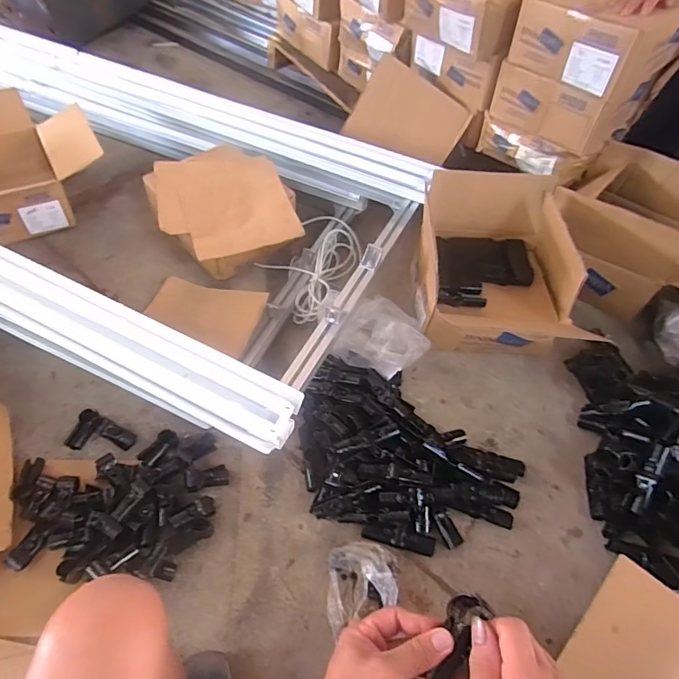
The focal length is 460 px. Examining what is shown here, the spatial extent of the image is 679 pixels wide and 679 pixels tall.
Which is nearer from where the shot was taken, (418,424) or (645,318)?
(418,424)

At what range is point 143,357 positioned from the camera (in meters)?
0.820

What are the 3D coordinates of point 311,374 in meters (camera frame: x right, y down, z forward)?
(-0.055, 0.069, 0.865)

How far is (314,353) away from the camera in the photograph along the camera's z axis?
0.889 m

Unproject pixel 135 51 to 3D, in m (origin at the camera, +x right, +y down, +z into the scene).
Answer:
(-0.898, -1.255, 2.045)

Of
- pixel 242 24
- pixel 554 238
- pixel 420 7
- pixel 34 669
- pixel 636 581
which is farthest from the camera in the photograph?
pixel 242 24

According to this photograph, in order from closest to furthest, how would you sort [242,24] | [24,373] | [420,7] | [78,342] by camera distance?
[78,342] < [24,373] < [420,7] < [242,24]

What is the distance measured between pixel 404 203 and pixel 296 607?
949 mm

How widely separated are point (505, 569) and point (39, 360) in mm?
1038

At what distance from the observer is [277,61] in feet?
5.687

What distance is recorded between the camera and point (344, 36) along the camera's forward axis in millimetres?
1519

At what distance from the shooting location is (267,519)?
0.813 m

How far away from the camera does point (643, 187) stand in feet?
4.329

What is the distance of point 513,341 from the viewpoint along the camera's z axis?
41.15 inches

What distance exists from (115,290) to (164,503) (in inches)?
22.68

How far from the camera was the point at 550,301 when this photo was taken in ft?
3.588

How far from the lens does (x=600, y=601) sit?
674 millimetres

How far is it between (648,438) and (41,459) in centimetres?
116.4

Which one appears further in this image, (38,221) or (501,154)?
(501,154)

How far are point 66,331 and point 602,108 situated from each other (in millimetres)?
1257

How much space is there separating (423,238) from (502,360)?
1.139 feet

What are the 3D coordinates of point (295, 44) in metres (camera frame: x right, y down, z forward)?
(-0.158, -1.022, 1.661)

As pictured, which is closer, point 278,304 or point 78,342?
point 78,342
